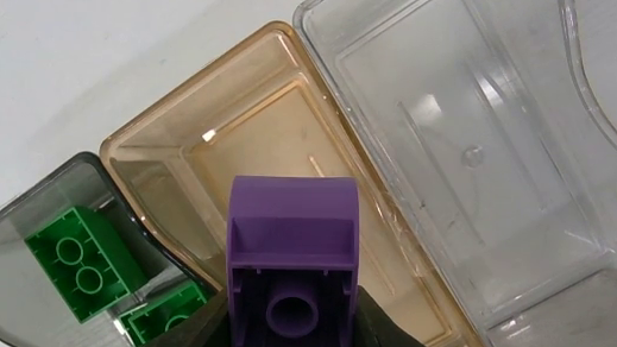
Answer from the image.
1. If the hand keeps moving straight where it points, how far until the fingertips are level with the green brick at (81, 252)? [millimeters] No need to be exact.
50 millimeters.
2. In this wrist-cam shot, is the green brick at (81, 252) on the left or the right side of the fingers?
Left.
